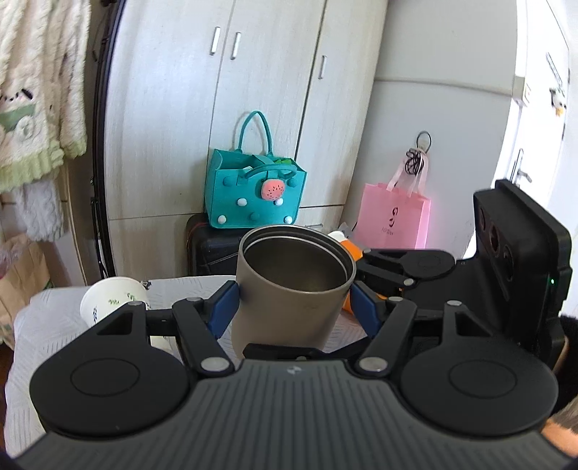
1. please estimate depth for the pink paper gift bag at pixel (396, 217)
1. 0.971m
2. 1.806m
1
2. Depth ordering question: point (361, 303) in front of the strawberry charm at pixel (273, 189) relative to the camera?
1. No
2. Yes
2
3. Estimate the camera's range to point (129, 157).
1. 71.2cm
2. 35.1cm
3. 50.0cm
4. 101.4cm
1
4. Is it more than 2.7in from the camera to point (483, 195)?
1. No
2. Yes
2
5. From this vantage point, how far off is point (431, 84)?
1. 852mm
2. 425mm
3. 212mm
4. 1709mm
1
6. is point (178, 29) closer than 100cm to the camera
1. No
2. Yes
2
